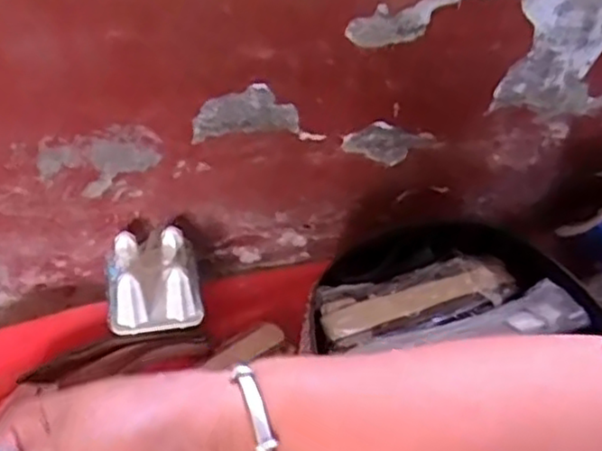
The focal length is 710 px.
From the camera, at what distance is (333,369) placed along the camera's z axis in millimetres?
295

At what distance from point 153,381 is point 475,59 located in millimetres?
744

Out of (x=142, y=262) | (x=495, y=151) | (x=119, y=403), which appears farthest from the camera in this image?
(x=495, y=151)

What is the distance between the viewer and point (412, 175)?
1037 millimetres

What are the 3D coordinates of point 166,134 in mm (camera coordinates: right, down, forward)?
(-169, -114, 881)

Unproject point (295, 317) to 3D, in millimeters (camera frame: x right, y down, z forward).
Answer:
(-8, 136, 1036)

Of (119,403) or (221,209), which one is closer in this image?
(119,403)

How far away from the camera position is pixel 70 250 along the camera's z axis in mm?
971

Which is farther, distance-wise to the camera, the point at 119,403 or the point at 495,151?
the point at 495,151

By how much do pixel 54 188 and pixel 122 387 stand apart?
26.71 inches

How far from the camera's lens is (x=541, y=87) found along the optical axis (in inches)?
38.33

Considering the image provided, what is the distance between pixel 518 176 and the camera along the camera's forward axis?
108.6 centimetres

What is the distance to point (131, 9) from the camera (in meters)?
0.76

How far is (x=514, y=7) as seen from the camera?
0.88 meters

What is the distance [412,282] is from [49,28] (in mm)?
512

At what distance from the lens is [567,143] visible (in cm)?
106.0

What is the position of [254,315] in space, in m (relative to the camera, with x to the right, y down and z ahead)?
(-0.068, 0.130, 1.017)

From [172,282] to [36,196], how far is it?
20.9 centimetres

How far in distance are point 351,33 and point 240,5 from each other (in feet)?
0.47

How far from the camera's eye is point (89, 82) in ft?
2.67

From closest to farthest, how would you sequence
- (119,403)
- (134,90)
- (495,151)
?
(119,403), (134,90), (495,151)

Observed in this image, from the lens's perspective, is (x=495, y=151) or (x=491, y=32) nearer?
(x=491, y=32)

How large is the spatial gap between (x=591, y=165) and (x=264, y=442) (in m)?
0.98
